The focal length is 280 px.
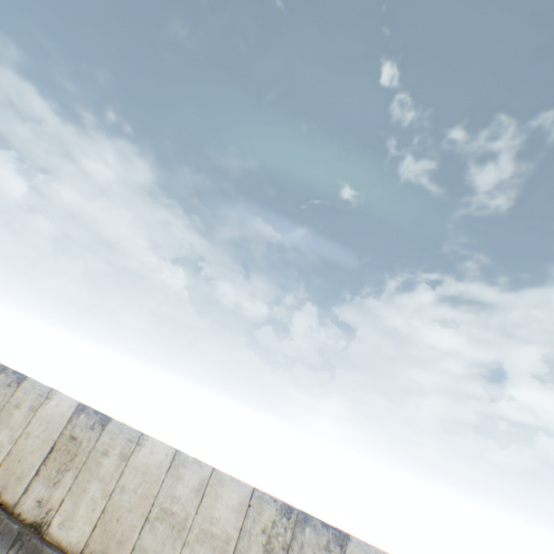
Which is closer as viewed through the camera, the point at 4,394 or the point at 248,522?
the point at 248,522

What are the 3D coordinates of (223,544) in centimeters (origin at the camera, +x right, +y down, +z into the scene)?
(-131, 656, 680)

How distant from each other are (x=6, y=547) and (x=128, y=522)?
3228 mm

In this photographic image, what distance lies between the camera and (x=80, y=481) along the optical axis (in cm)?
779

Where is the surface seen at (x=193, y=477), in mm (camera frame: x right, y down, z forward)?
(-2278, 5465, 7555)

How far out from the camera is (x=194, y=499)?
288 inches

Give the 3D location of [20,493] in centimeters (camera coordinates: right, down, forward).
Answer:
(-723, 611, 780)

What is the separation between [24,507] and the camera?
7.62m

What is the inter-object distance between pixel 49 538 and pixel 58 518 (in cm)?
41

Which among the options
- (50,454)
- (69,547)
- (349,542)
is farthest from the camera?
(50,454)

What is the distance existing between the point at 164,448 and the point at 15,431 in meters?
5.00

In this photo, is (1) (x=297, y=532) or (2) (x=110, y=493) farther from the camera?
(2) (x=110, y=493)

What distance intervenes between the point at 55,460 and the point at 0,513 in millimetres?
1638

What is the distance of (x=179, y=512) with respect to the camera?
7.20m

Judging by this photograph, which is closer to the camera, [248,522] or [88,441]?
[248,522]

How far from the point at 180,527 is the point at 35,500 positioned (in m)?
4.28

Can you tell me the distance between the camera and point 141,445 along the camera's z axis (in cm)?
808

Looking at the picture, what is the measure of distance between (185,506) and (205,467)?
0.95 metres

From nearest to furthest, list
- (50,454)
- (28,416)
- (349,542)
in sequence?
1. (349,542)
2. (50,454)
3. (28,416)

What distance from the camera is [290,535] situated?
6.75m

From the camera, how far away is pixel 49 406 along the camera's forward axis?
893 cm

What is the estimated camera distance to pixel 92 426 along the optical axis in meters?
8.48

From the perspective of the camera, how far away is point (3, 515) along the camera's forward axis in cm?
755
